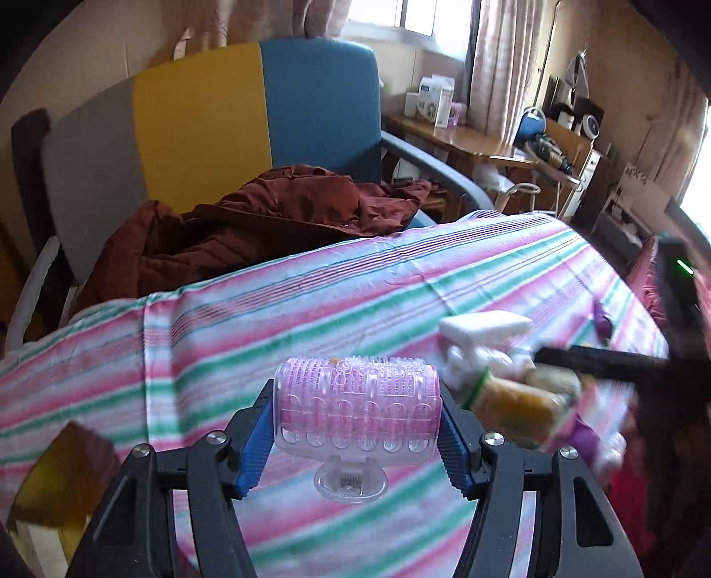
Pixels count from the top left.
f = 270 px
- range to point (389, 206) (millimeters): 478
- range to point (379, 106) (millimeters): 704
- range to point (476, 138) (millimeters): 911
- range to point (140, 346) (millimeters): 242
